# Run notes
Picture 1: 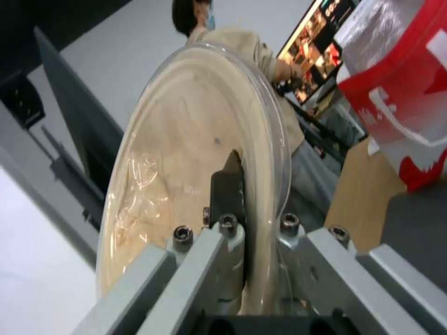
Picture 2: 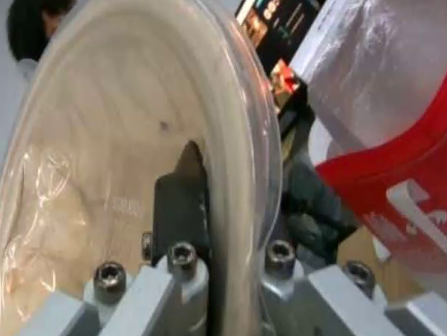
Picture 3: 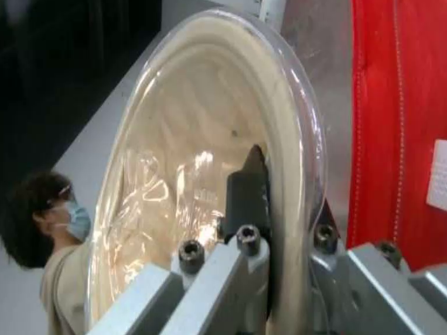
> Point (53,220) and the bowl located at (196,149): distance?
96.8 cm
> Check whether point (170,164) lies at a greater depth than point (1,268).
no
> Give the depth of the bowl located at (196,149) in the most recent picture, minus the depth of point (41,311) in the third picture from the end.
-31.8 cm
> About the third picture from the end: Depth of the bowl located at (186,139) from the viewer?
18.4 cm
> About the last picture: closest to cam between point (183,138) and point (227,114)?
point (227,114)
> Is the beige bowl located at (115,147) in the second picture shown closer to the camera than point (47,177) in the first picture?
yes
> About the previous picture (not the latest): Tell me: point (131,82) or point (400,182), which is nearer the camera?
point (131,82)
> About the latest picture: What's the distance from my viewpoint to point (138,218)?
19.7 cm
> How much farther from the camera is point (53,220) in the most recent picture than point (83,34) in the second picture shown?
81.4 cm
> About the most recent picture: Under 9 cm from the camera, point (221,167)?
no
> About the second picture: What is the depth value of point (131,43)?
15.2 cm
